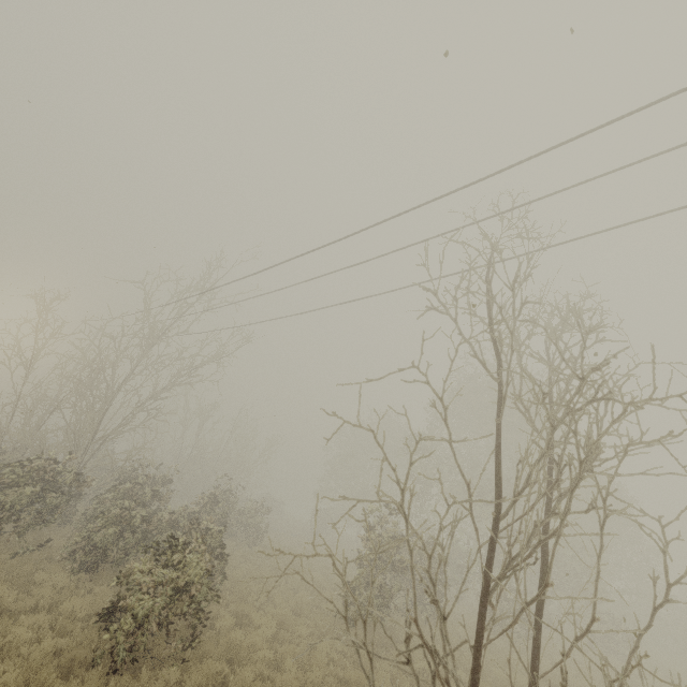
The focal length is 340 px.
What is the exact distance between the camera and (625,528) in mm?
28250

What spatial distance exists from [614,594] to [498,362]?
31119mm

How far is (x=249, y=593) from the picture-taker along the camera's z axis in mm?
12180

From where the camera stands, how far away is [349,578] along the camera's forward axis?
19.0 metres

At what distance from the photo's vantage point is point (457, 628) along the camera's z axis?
48.6 ft

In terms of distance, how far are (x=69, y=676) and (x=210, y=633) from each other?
12.1 feet

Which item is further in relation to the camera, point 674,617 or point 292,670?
point 674,617

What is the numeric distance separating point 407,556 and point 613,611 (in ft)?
70.3

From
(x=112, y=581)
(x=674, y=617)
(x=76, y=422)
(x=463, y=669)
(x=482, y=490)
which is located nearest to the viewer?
(x=112, y=581)

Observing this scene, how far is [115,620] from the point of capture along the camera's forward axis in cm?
794

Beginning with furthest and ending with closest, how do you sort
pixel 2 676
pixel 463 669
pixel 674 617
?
pixel 674 617, pixel 463 669, pixel 2 676

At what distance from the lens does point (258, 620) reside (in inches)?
392

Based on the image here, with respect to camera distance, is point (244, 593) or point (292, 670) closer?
point (292, 670)

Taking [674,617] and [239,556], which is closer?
[239,556]

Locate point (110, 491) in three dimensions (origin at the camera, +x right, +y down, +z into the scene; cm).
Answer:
(-951, 601, 1398)

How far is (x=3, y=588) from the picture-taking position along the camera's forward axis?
794 centimetres

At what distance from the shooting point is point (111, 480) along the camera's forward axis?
20078mm

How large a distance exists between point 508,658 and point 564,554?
80.8 ft

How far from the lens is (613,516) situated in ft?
89.6

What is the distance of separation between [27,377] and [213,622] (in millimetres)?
13509

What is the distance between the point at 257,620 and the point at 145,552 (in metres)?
4.14
